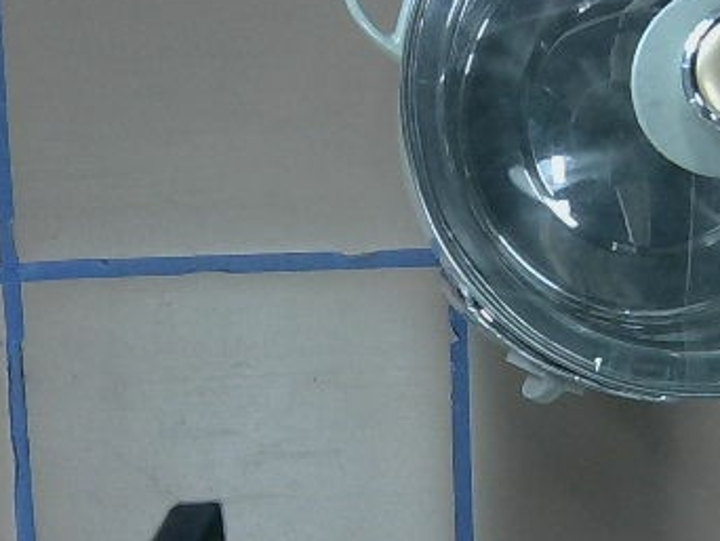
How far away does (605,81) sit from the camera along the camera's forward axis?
462 mm

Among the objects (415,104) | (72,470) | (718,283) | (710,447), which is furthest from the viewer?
(72,470)

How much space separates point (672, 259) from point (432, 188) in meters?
0.144

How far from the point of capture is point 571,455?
52.3 cm

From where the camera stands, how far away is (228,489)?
541mm

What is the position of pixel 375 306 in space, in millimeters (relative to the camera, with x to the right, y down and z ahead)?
(9, 19, 527)

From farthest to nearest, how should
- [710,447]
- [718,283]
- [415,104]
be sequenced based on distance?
[710,447], [718,283], [415,104]

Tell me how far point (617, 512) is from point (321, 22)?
30.6cm

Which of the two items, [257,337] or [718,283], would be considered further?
[257,337]

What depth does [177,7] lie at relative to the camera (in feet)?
1.727

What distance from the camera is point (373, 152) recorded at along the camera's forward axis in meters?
0.522

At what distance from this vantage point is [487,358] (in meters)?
0.523

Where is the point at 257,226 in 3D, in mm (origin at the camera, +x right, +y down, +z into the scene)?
(-54, -23, 530)

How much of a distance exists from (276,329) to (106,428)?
0.107m

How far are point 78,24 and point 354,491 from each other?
0.287m

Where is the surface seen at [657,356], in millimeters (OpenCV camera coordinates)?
(119, 35, 385)

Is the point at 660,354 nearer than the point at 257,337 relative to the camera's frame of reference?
Yes

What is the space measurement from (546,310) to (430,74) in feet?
0.337

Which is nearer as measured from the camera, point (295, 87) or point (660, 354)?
point (660, 354)

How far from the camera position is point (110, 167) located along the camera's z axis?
1.755 feet

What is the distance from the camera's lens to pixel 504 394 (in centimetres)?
52.4

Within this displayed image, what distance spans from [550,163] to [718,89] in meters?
0.158

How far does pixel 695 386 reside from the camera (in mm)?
375
